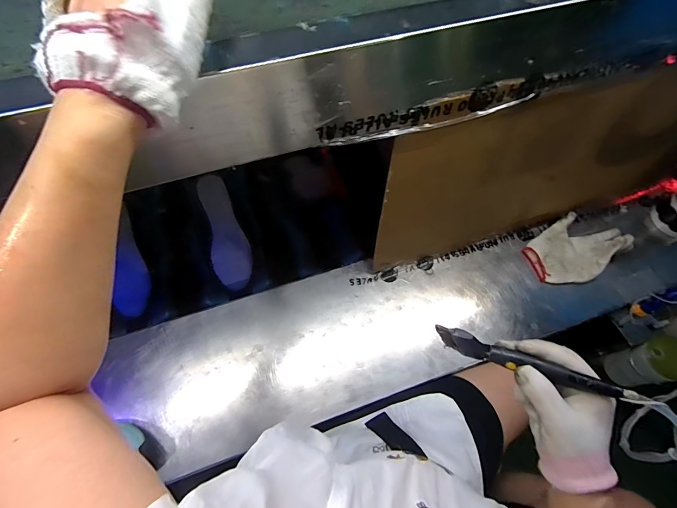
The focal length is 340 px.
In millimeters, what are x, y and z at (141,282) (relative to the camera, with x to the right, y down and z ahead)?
(-362, 51, 623)

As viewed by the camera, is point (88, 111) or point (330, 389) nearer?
point (88, 111)

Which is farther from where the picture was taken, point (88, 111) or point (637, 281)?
point (637, 281)

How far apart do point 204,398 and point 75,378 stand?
1.132ft

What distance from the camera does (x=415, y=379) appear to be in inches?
21.90

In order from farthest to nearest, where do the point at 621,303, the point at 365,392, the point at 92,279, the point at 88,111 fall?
the point at 621,303 → the point at 365,392 → the point at 92,279 → the point at 88,111

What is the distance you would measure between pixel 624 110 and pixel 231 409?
74.6 cm

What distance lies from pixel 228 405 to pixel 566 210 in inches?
28.50

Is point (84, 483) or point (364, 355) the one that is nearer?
point (84, 483)

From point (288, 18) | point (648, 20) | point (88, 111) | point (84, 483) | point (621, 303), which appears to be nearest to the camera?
point (84, 483)

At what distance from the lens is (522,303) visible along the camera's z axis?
2.011 ft

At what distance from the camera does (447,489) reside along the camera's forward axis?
274mm

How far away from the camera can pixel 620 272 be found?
624 mm

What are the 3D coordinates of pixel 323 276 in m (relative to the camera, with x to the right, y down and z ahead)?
(-0.028, 0.041, 0.634)

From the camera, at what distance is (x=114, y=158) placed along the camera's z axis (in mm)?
206

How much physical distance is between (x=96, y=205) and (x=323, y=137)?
0.679ft

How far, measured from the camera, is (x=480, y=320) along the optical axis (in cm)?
59.3

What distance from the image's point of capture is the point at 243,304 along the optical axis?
608mm

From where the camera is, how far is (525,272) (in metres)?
0.640

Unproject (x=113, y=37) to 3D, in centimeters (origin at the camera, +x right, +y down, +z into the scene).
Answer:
(-12.5, -12.0, 18.8)

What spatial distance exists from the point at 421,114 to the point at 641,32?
27.1cm

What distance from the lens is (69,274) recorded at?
20.4 cm

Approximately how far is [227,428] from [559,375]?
1.505 ft
